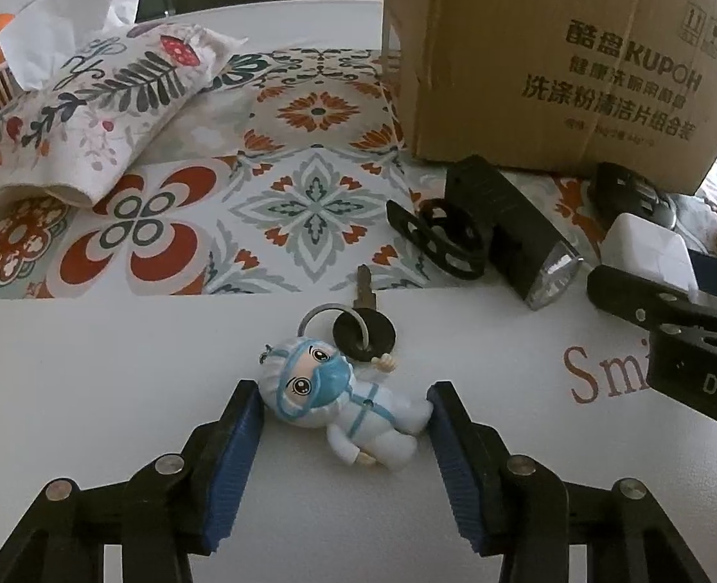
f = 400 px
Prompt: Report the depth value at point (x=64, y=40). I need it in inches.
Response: Approximately 6.1in.

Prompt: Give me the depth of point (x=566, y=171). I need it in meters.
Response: Approximately 0.204m.

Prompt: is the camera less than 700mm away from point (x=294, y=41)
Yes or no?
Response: Yes.

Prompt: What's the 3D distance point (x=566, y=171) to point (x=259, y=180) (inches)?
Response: Approximately 6.9in.

